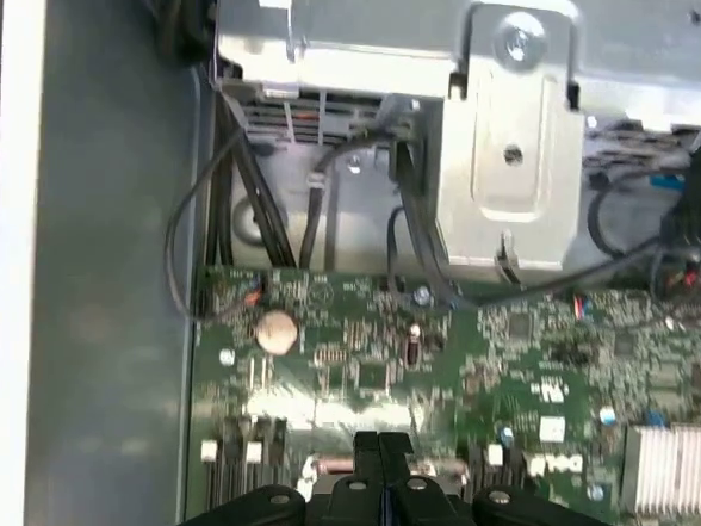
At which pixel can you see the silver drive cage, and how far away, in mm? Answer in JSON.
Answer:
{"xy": [508, 135], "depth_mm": 155}

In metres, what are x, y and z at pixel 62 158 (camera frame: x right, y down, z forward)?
(-0.067, -0.024, 0.109)

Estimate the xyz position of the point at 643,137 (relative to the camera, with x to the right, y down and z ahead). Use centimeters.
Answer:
(11.8, -5.0, 18.9)

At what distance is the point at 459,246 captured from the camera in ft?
0.510

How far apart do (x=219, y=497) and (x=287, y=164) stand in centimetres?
17.2

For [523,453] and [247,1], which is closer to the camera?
[247,1]

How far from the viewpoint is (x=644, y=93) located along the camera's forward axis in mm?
161

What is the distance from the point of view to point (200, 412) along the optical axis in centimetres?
23.2

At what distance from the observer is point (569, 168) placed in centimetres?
15.8

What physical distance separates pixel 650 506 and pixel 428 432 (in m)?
0.123

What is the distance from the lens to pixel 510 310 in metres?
0.243

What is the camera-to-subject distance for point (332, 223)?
25.0 cm

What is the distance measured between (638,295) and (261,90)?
0.216 meters

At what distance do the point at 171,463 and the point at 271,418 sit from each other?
0.163 feet

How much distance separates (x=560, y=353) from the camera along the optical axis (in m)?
0.245

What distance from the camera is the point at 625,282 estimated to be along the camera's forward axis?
0.256m

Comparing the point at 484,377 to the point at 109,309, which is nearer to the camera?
the point at 109,309

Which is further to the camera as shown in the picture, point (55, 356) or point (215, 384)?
point (215, 384)
